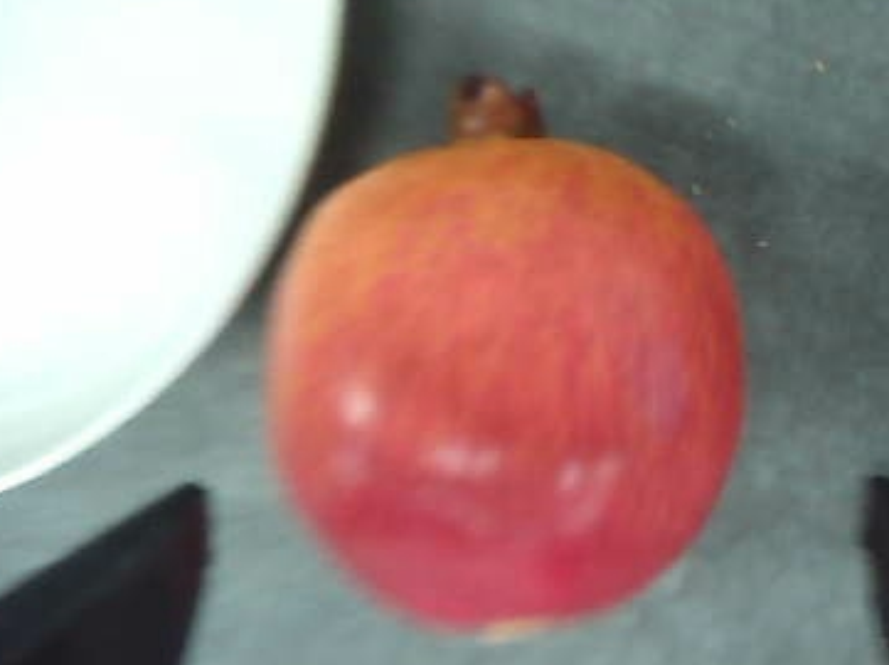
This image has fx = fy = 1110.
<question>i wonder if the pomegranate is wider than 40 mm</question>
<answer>Yes</answer>
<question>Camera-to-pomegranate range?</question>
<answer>146 mm</answer>
